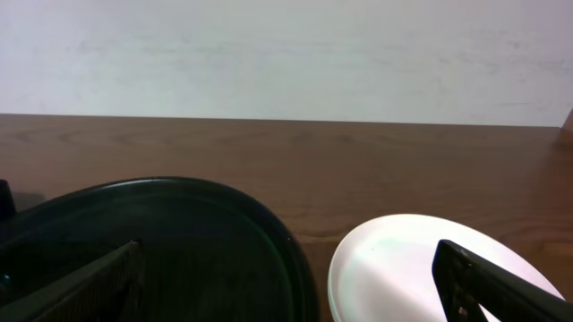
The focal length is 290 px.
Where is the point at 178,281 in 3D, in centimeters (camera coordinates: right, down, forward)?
(-10.0, 11.6, 27.6)

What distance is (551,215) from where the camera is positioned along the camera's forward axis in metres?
0.368

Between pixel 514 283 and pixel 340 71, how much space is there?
536 millimetres

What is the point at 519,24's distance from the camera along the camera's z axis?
0.507 meters

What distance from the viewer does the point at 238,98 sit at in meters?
0.597

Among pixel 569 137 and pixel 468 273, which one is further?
pixel 569 137

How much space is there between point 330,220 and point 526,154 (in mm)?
407

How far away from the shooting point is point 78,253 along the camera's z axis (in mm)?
301

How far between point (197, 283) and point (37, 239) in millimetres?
197

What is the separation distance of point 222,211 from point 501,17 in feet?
1.875

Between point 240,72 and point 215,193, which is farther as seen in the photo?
point 240,72

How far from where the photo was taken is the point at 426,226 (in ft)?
1.018

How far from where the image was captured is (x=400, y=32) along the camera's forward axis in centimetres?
52.0

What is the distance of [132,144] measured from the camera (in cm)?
51.4

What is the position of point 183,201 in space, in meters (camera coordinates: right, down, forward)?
(-0.129, 0.054, 0.375)

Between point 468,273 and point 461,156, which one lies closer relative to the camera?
point 468,273

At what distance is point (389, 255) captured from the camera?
0.981 feet
